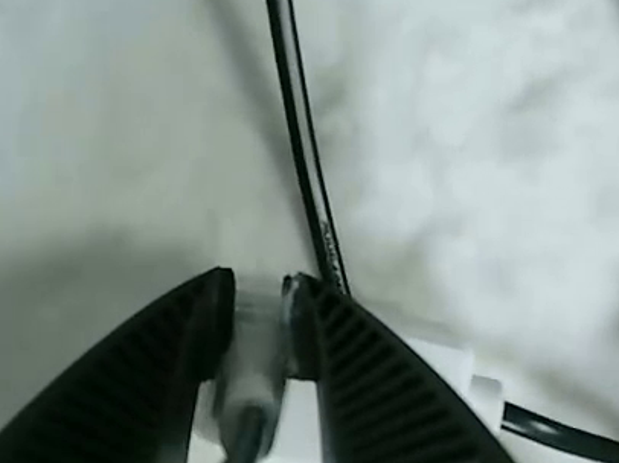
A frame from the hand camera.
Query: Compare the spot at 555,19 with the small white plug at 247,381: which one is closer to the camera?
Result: The small white plug at 247,381.
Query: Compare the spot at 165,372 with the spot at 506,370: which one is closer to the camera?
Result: The spot at 165,372.
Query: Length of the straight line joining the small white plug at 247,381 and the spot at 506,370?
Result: Approx. 63 mm.
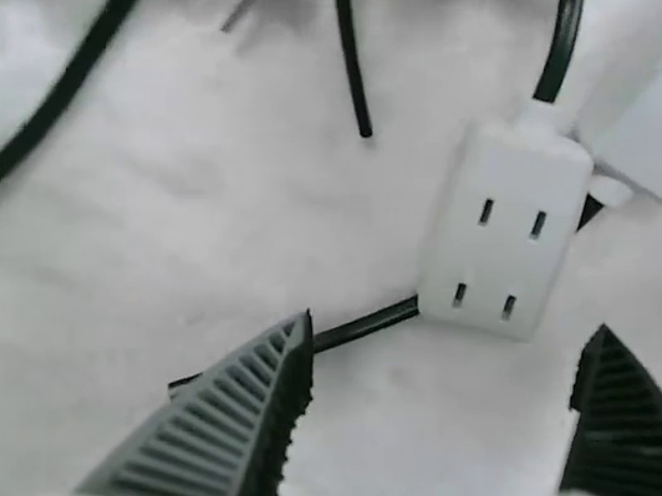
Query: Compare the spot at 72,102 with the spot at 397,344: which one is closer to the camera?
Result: The spot at 72,102.
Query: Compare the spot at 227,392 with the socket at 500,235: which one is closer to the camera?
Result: The spot at 227,392.
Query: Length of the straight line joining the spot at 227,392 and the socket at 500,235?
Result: Approx. 77 mm.
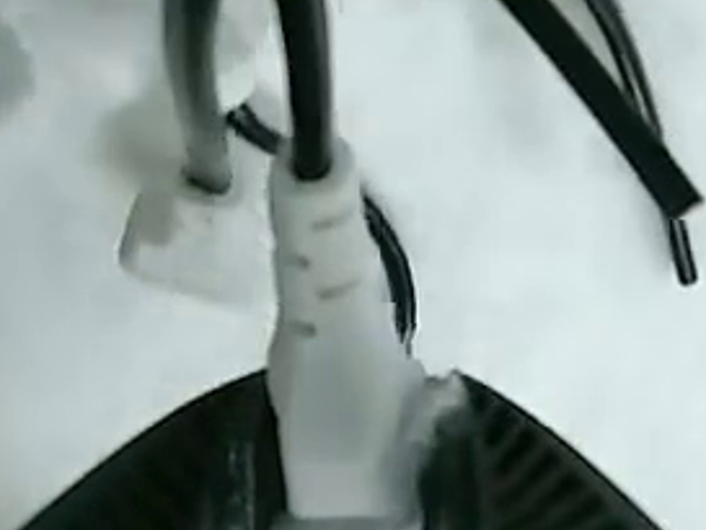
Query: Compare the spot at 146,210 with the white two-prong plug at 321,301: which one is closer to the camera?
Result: The white two-prong plug at 321,301.
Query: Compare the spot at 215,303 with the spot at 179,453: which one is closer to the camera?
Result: The spot at 179,453.
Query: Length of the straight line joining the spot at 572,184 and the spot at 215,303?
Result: Approx. 57 mm.
